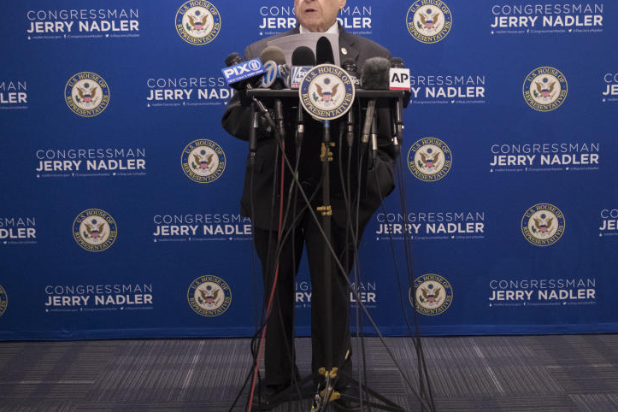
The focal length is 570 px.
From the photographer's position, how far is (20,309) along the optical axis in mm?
2976

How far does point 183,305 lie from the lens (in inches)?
118

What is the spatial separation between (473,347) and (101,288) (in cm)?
190

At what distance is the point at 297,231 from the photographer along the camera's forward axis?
2.16 metres

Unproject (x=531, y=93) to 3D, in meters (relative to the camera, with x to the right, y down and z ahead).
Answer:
(1.11, -0.56, 2.81)

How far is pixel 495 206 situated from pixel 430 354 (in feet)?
2.66

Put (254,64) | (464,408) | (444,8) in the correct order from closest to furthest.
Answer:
(254,64) < (464,408) < (444,8)

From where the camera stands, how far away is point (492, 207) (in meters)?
2.91

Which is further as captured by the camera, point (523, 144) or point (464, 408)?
point (523, 144)

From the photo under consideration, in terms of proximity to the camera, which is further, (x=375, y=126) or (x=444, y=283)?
(x=444, y=283)

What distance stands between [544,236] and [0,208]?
277 cm

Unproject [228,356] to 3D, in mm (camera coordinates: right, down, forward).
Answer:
(-383, 718, 2768)

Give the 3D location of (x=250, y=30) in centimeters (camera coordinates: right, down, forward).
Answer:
(-28, -86, 277)

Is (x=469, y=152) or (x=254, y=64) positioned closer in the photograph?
(x=254, y=64)

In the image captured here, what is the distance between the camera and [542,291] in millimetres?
2955

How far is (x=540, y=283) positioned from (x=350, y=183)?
5.12 ft

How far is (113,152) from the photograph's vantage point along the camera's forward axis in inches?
113

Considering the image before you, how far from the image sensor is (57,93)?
9.27 ft

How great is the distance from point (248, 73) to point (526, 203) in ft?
6.24

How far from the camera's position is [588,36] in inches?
109

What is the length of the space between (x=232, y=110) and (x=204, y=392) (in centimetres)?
119

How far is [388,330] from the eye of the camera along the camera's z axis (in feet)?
9.81

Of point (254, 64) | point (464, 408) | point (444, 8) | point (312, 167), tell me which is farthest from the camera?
point (444, 8)
